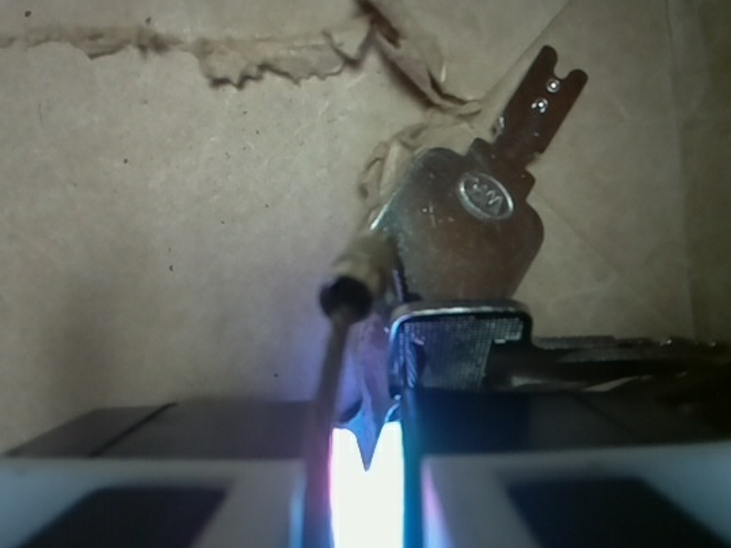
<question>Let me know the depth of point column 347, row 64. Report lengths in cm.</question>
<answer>6.7 cm</answer>
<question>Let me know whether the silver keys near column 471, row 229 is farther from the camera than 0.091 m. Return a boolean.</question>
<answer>false</answer>
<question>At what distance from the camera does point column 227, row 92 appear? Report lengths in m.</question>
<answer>0.064 m</answer>
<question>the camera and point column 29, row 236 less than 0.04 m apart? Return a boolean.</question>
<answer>false</answer>
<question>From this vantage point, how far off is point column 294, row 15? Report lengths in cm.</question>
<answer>6.5 cm</answer>
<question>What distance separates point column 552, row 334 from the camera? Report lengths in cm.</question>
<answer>7.4 cm</answer>
